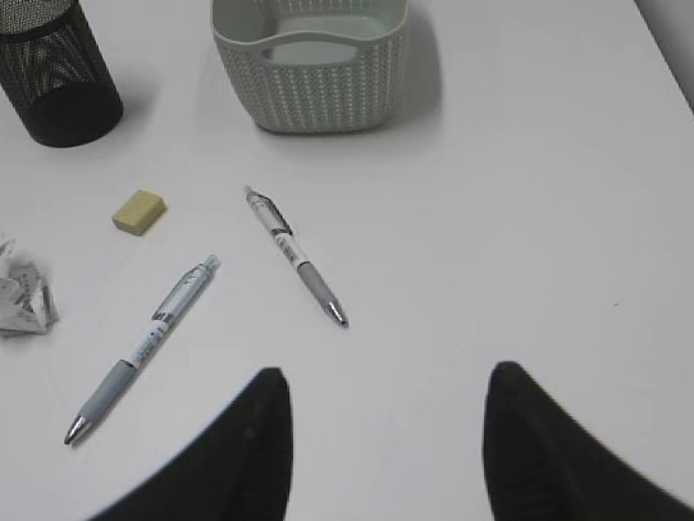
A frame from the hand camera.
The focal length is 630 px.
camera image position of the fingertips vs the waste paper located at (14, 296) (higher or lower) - Lower.
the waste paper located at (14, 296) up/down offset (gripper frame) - 4 inches down.
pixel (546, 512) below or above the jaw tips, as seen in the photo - Below.
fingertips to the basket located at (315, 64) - 15 inches.
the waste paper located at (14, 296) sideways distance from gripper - 9 inches left.
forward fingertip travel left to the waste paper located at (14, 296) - 11 inches.
